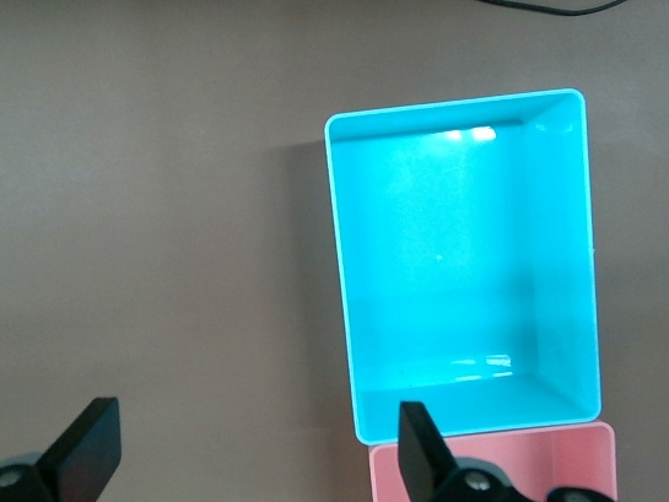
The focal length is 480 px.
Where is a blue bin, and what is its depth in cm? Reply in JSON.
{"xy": [459, 196], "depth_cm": 53.4}
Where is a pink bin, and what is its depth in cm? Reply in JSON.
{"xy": [544, 458], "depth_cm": 55.8}
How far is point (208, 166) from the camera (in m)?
0.540
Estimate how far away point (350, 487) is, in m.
0.571
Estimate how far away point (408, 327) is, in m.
0.545
